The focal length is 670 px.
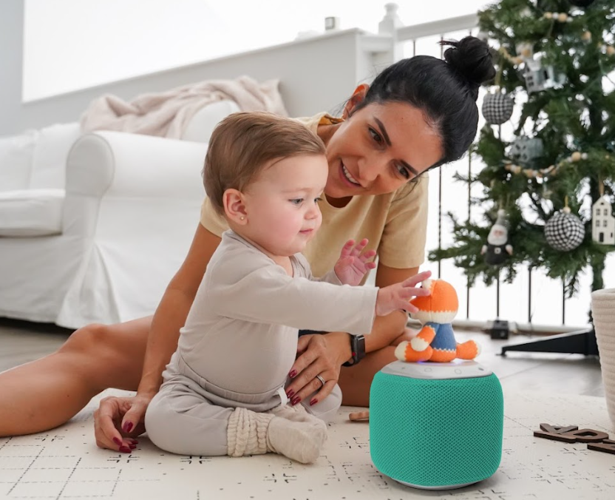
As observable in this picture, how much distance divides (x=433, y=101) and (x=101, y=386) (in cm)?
80

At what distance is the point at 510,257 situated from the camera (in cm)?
233

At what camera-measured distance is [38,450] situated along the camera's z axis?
105 cm

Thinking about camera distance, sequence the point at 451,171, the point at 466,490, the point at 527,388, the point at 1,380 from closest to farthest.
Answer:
the point at 466,490 < the point at 1,380 < the point at 527,388 < the point at 451,171

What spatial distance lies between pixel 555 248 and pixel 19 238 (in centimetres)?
199

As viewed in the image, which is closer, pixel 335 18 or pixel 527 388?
pixel 527 388

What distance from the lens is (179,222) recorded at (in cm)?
257

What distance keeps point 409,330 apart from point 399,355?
63cm

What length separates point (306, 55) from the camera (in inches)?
118

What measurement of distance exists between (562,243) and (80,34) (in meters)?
3.67

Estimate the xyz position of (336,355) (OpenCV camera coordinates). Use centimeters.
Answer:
(5, 20, 125)

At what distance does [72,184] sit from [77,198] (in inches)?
2.0

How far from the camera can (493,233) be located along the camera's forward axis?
7.52ft

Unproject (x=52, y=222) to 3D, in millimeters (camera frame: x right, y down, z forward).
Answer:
(-918, -100, 2408)

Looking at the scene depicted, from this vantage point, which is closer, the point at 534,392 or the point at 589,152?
the point at 534,392

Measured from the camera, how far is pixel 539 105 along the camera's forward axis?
91.0 inches

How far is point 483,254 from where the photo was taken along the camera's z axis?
2.37 metres

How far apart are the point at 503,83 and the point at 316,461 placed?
1779 millimetres

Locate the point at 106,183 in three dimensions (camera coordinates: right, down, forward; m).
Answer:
(-0.68, -0.22, 2.25)

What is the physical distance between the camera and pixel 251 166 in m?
0.99

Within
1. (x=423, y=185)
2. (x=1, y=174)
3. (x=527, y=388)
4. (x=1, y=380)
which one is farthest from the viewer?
(x=1, y=174)

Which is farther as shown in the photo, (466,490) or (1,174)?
(1,174)

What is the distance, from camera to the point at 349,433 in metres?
1.18
